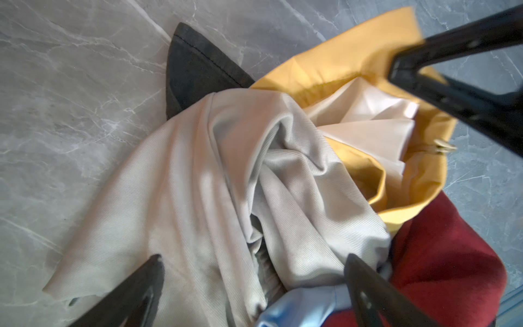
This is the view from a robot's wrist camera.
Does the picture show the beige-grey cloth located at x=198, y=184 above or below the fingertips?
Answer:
The beige-grey cloth located at x=198, y=184 appears above the fingertips in the picture.
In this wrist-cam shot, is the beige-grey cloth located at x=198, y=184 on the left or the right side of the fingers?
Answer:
I'd say left.
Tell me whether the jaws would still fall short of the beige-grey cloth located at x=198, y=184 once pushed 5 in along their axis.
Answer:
no
